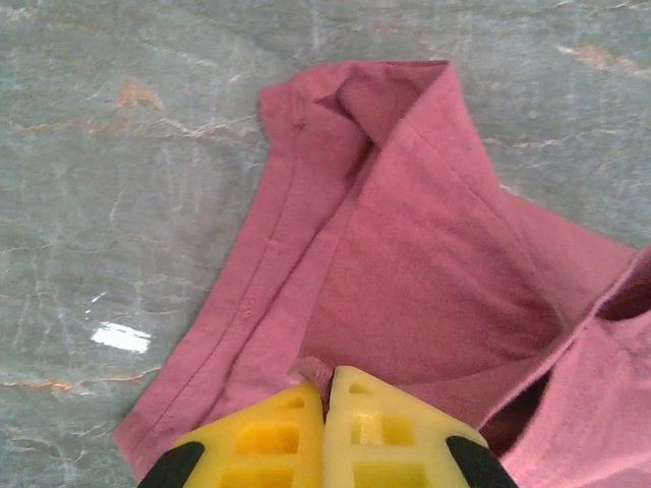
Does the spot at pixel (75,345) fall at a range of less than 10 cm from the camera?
No.
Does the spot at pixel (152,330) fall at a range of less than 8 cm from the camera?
No.
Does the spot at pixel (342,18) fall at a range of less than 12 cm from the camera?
No.
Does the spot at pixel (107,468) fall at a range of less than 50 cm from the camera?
Yes.
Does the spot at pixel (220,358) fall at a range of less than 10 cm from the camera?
No.
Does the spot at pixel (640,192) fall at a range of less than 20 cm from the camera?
No.
